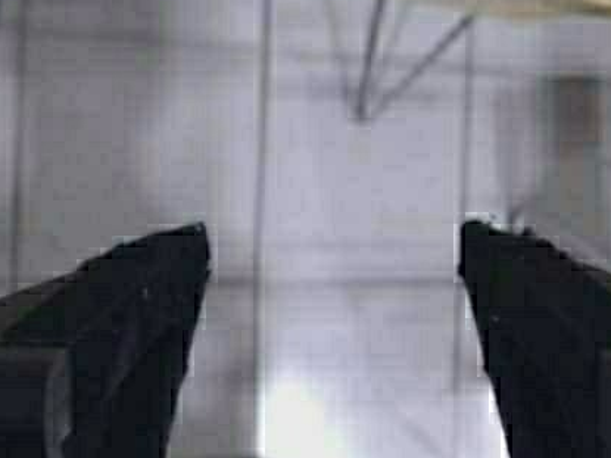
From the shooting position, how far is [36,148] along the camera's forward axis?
1.100 m

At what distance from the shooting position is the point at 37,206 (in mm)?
1107

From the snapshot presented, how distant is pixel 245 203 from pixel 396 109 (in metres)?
0.228

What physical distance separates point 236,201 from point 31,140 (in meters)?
0.243

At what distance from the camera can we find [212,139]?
45.69 inches

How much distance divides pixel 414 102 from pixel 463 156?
0.099 meters

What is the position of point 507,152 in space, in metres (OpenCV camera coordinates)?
(0.267, -0.102, 1.284)

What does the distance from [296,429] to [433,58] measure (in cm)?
50.0

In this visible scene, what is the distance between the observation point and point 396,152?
4.052 ft

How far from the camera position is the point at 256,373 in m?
1.209

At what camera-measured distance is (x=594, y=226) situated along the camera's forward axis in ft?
4.382

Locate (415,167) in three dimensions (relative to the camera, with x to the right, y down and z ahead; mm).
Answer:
(141, -79, 1245)

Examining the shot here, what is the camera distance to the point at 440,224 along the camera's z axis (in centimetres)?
126.3

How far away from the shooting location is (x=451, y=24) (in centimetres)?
124.6

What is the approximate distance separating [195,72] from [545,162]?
48.7 centimetres

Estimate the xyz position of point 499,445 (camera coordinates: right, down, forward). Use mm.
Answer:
(267, 298, 1336)

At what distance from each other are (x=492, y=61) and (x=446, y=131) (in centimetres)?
11.3

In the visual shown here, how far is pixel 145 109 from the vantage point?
1.133m
